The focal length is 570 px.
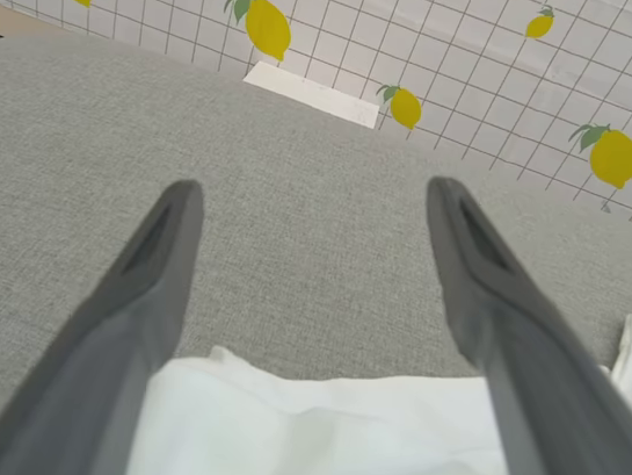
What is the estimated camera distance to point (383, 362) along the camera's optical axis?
0.26 m

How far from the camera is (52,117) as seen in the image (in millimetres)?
325

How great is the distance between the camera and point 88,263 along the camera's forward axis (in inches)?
10.00

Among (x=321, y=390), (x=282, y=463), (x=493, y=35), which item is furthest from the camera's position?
(x=493, y=35)

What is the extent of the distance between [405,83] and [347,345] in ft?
2.36

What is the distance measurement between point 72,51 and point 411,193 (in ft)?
0.87

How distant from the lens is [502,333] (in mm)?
80

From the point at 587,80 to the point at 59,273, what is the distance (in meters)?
0.83

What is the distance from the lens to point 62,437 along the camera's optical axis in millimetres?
67

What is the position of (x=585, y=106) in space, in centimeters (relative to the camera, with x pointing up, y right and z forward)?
(20.3, 41.4, 86.5)

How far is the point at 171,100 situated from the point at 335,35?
1.849ft

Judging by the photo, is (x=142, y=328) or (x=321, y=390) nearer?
(x=142, y=328)

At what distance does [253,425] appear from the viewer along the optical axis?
0.685 ft

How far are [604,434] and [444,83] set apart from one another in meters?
0.88

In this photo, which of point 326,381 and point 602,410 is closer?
point 602,410

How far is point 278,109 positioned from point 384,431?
0.840ft

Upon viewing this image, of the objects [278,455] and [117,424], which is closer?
[117,424]

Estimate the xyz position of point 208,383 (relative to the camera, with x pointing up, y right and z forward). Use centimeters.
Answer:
(-5.2, -3.9, 21.1)

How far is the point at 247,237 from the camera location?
0.955ft

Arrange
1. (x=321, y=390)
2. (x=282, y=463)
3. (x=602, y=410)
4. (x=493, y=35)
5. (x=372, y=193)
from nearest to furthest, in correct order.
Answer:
(x=602, y=410)
(x=282, y=463)
(x=321, y=390)
(x=372, y=193)
(x=493, y=35)

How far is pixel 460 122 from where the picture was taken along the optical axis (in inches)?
36.30

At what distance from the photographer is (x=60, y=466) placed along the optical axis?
0.214 feet

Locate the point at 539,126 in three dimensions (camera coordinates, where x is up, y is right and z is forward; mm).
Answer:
(179, 357, 899)
